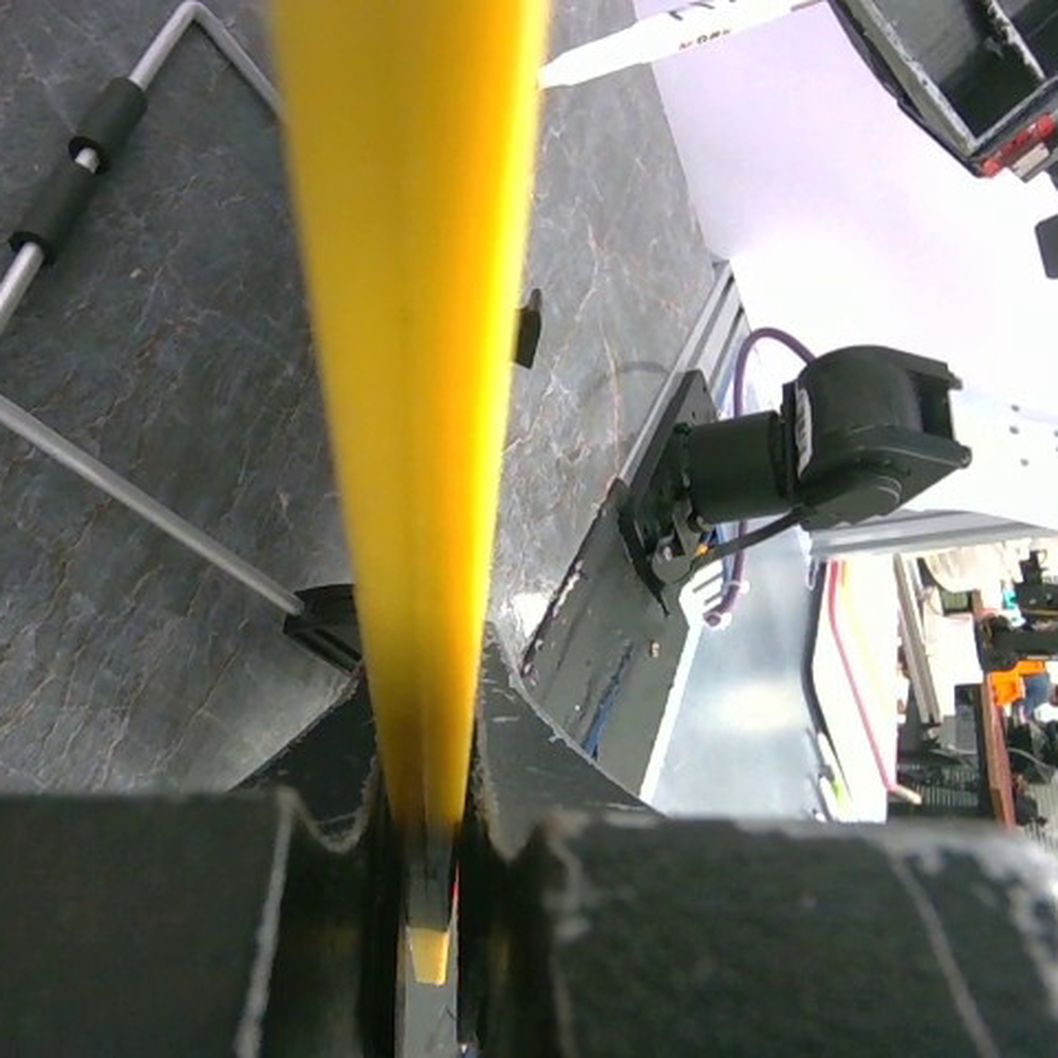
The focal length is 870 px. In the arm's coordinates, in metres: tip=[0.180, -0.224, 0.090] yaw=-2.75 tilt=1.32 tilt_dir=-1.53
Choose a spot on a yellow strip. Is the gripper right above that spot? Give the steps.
Yellow strip: at (408, 98)
Where the gripper would land: (118, 680)
Error right in the image ≈ -0.095 m, ignoring height (the point only appears right of the landing spot because of the viewpoint)
Error up in the image ≈ 0.005 m
Image right, in the arm's axes = (cos(yaw), sin(yaw)) = (cos(-2.75), sin(-2.75)) = (-0.924, -0.382)
Image up, in the arm's axes = (-sin(yaw), cos(yaw)) = (0.382, -0.924)
Move = error right * image right + error up * image up = -0.095 * (-0.924, -0.382) + 0.005 * (0.382, -0.924) = (0.090, 0.032) m
New position = tip + move = (0.180, -0.224) + (0.090, 0.032) = (0.270, -0.192) m
Distance to move = sqrt(0.090^2 + 0.032^2) = 0.096 m
Lined up (within 0.02 m)? 0.096 >= 0.02, so no
